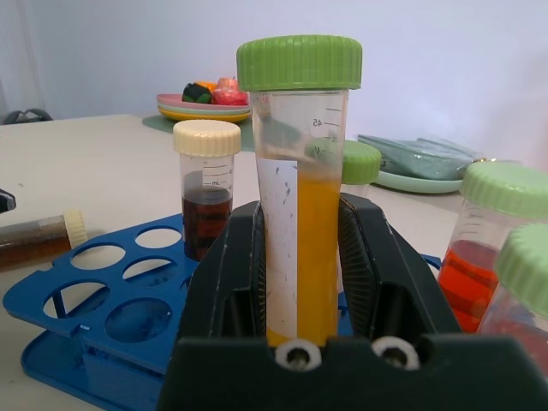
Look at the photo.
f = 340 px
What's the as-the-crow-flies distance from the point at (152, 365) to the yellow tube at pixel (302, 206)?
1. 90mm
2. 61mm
1. 90mm
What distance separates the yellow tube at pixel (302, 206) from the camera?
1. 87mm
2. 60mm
1. 87mm
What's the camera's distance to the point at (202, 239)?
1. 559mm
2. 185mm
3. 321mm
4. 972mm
2. 185mm
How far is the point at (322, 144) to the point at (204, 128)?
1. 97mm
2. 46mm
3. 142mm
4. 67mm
1. 97mm
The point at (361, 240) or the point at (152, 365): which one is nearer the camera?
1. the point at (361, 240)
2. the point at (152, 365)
1. the point at (361, 240)
